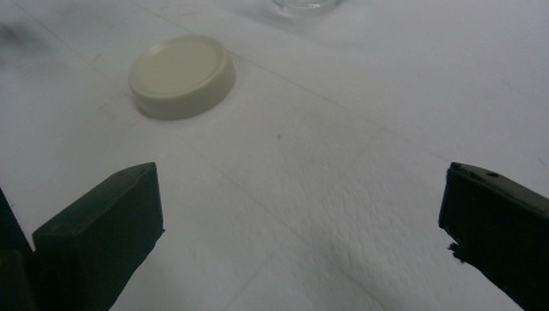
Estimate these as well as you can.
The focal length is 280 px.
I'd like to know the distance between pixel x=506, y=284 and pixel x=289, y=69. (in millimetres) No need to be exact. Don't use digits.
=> two hundred millimetres
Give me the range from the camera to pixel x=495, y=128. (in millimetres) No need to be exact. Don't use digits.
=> one hundred seventy-eight millimetres
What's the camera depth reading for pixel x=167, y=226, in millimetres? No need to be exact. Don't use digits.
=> one hundred sixty-six millimetres
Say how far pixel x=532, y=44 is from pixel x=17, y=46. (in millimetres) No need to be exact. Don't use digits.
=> four hundred ninety-three millimetres
